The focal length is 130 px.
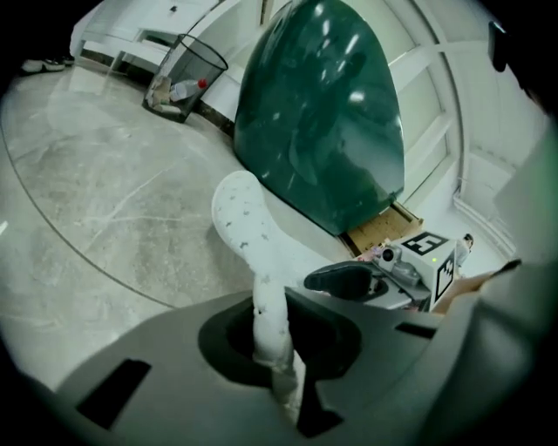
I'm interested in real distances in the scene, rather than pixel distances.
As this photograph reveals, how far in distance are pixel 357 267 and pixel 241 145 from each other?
51.6 centimetres

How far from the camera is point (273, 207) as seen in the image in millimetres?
405

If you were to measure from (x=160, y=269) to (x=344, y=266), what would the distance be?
0.225 metres

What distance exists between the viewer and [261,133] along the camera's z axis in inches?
15.15

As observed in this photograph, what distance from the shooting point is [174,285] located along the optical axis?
88 millimetres

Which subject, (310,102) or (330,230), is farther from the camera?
(330,230)

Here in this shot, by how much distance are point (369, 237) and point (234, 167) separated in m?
0.859

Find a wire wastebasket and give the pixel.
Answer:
(179, 78)

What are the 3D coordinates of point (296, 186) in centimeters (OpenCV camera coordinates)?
(6.5, -13.4, 48.8)

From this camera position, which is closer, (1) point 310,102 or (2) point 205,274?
(2) point 205,274

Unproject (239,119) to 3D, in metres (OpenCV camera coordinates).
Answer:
(-0.146, -0.379, 0.404)

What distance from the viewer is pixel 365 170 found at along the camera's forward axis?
42.8 centimetres

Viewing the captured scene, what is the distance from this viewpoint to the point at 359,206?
22.17 inches

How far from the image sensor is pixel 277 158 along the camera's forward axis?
16.62 inches

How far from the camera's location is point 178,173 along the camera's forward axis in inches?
7.43

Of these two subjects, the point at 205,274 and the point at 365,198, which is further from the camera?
the point at 365,198

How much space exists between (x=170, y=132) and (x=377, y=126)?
62.0 cm

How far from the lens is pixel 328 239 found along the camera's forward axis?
63.1 centimetres
